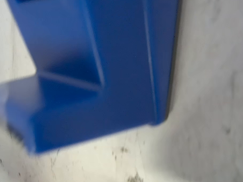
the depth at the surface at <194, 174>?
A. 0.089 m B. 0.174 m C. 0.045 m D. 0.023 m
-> A
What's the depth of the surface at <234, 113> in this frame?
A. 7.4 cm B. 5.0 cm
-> A
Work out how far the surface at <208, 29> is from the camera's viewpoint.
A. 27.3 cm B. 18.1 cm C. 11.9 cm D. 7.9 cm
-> D
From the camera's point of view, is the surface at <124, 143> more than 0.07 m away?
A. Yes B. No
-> A
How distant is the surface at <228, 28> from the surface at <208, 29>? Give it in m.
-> 0.008 m
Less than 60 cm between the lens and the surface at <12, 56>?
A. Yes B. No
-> A
